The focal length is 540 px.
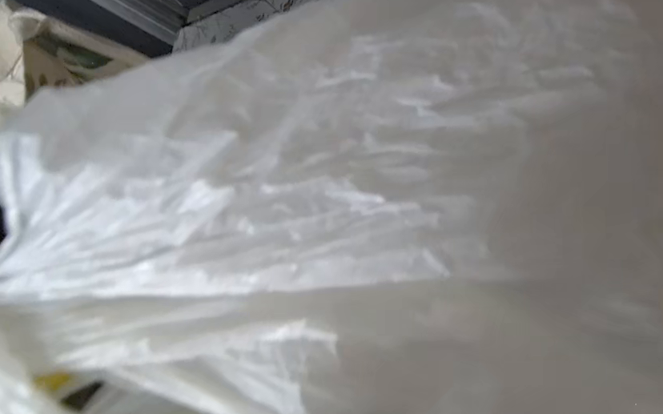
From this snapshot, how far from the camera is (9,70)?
1.499ft

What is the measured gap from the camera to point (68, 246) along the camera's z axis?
9.7 cm

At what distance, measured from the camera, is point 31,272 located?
0.098m

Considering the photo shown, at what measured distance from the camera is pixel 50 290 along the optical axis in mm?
97
